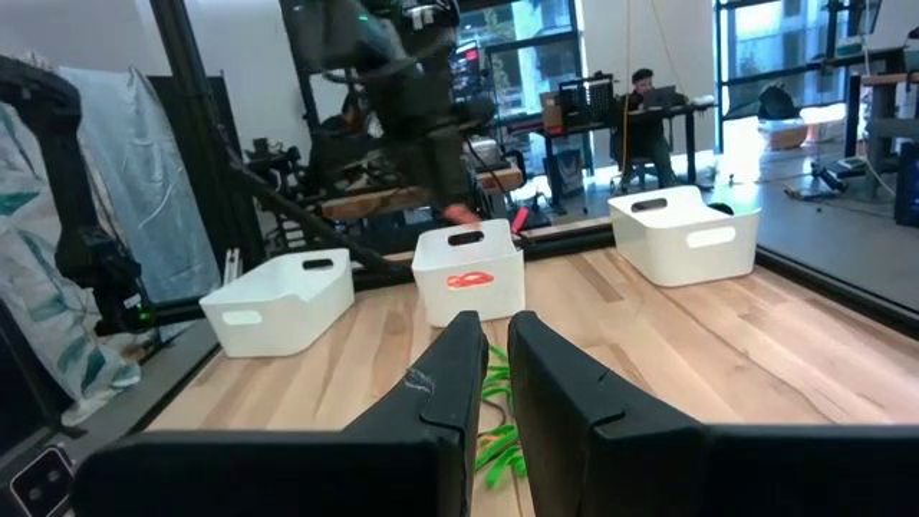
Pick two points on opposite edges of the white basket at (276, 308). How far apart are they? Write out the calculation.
True size ≈ 19.3 cm
Edges: (220, 338), (350, 273)
Size in the image = sqrt((350 - 220)^2 + (338 - 273)^2) = 145 px
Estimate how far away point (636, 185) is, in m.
3.61
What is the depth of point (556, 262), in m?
0.75
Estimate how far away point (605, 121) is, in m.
3.47
